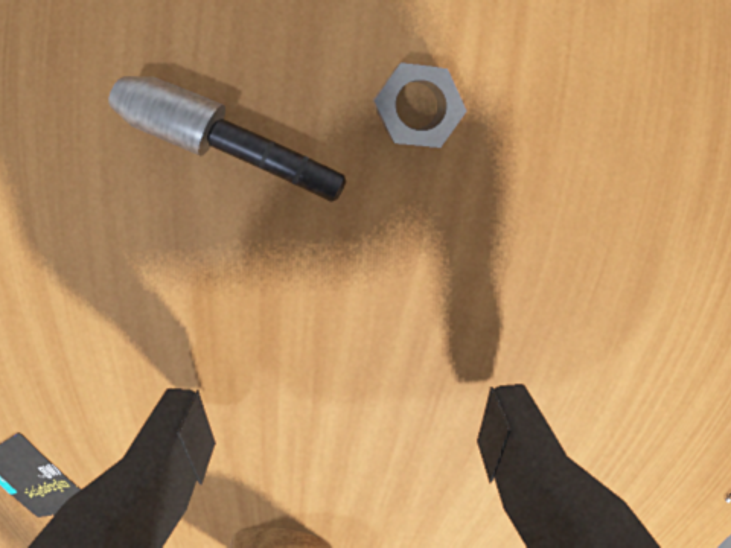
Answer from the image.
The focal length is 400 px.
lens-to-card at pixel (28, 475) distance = 133 millimetres.
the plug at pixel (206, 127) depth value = 69 millimetres.
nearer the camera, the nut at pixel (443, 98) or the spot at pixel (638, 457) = The nut at pixel (443, 98).
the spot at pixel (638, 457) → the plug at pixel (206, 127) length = 204 millimetres.
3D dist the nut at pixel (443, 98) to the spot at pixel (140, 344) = 102 millimetres.
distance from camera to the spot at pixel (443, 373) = 109 millimetres.
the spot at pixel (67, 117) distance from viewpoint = 74 millimetres.
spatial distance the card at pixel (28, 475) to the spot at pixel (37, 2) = 210 millimetres.
